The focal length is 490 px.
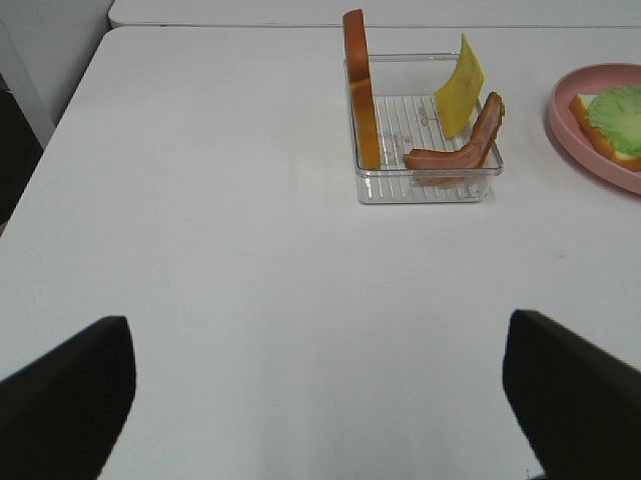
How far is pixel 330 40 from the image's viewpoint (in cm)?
67.4

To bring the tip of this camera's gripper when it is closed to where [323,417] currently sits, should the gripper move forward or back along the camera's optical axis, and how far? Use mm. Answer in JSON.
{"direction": "forward", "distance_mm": 226}

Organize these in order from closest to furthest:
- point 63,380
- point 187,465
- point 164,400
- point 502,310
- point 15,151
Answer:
point 63,380 < point 187,465 < point 164,400 < point 502,310 < point 15,151

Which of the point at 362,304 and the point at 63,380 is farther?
the point at 362,304

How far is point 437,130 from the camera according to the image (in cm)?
55.4

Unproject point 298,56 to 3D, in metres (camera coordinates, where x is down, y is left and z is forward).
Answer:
(-0.212, 0.026, 0.648)

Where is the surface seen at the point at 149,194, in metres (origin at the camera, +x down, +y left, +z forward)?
(-0.023, 0.165, 0.486)

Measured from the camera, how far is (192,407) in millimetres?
351

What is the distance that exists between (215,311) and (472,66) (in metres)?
0.354

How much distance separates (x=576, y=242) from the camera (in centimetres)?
45.4

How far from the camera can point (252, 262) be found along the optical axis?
43.4 centimetres

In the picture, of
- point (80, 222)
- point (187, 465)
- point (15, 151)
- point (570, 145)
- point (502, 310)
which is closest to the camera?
point (187, 465)

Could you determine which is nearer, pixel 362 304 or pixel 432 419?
pixel 432 419

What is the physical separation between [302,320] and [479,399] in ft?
0.466

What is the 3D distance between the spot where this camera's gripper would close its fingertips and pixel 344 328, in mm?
278

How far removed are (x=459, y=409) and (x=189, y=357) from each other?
0.657 feet

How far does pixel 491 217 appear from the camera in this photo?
47.3 cm

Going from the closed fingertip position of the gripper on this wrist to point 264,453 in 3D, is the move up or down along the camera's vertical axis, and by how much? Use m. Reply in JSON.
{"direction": "down", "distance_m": 0.125}

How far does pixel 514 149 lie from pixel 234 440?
40.3cm

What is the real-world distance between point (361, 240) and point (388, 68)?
22.9 cm

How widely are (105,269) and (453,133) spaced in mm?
374

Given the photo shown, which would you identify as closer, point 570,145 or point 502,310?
point 502,310

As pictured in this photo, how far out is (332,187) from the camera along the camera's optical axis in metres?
0.496

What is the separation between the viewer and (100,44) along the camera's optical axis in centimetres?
66.2

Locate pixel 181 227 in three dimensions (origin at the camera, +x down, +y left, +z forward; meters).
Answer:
(0.009, 0.127, 0.459)

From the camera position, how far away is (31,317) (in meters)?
0.396

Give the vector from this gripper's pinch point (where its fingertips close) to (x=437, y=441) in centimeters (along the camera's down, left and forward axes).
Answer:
(12.0, -8.0, 21.7)
